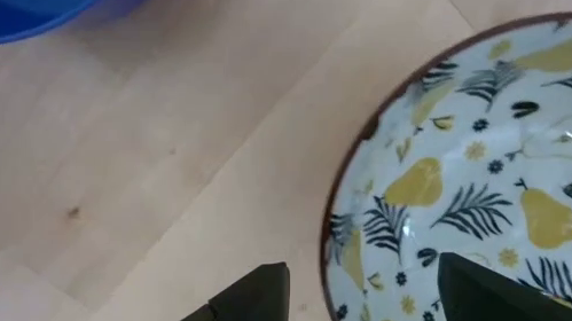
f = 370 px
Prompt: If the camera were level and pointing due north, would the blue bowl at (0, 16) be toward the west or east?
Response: West.

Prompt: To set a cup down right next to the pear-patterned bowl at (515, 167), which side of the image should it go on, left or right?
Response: Right.

